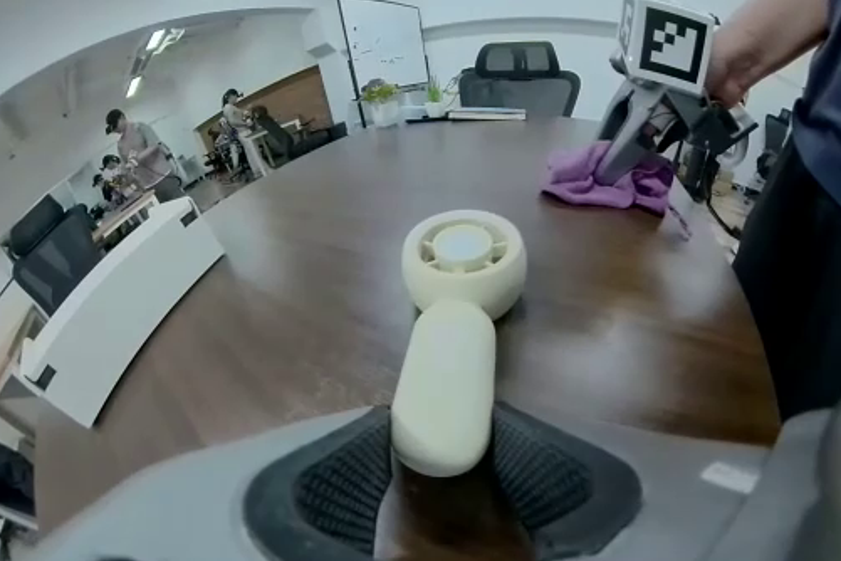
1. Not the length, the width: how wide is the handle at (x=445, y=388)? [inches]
1.5 in
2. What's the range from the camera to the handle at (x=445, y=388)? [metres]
0.092 m
